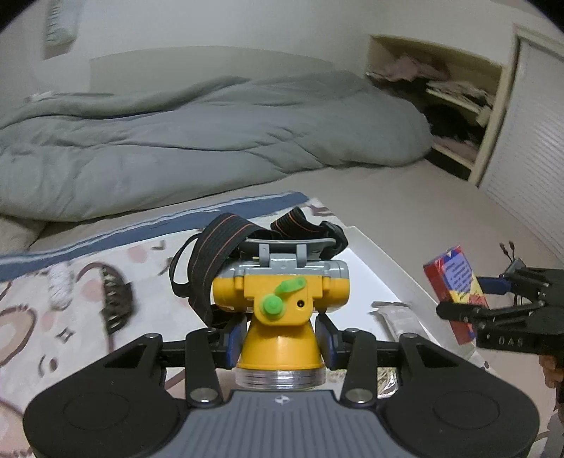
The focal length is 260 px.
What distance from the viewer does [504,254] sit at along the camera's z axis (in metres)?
0.60

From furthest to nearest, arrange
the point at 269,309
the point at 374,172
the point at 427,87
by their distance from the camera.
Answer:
the point at 427,87
the point at 374,172
the point at 269,309

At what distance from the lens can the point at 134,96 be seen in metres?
0.65

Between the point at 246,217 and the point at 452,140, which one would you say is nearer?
the point at 246,217

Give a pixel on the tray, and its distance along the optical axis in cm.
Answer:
[384, 268], 44.2 cm

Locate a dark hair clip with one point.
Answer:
[115, 299]

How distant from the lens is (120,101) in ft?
2.01

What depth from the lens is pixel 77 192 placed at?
45.4 cm

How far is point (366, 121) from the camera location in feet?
2.89

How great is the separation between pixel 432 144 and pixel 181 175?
3.712 ft

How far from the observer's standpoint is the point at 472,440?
35 mm

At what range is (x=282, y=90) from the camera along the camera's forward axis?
87.3 cm

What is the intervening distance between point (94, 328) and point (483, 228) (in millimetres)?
1053

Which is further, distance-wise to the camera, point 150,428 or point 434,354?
point 434,354

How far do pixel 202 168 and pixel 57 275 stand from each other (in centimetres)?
41.8

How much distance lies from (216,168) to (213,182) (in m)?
0.04

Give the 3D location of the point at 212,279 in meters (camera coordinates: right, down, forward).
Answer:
(-0.034, 0.011, 0.128)

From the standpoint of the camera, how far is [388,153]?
0.90 metres

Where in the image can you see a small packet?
(398, 317)

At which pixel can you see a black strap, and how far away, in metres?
(219,247), 0.130 metres

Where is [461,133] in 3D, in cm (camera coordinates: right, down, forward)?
(93.9, -64.9, 102.5)
